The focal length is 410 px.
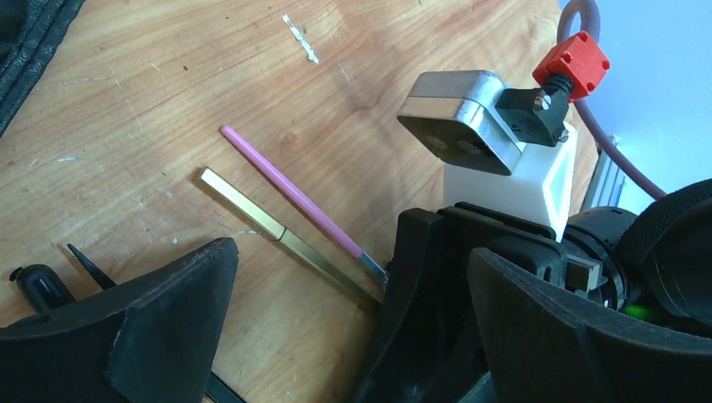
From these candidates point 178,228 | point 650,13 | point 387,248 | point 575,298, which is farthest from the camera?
point 650,13

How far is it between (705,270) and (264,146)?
0.602ft

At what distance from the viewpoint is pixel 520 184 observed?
15.5 centimetres

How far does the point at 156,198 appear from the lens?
5.38 inches

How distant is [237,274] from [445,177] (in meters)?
0.098

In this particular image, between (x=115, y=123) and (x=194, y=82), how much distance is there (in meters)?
0.032

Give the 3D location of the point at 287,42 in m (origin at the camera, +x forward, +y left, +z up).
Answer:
(0.179, 0.030, 0.070)

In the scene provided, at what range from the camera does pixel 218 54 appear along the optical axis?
15.6 cm

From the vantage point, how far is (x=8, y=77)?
0.107m

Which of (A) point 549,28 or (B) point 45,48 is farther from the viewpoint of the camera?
(A) point 549,28

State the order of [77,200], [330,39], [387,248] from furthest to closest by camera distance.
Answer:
[387,248] > [330,39] > [77,200]

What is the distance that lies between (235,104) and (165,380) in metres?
0.103

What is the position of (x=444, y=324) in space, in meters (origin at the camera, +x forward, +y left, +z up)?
(0.181, -0.039, -0.055)

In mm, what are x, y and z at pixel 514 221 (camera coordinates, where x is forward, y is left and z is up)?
(167, -65, -8)

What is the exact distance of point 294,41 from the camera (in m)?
0.182

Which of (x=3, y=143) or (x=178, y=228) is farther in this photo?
(x=178, y=228)

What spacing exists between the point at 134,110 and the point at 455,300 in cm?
14.4

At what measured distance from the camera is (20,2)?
0.351 ft

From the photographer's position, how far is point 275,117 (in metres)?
0.173

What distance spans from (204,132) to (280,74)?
0.046 meters

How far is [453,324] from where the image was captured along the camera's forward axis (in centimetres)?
17.9

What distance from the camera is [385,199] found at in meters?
0.221

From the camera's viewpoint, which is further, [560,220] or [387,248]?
[387,248]
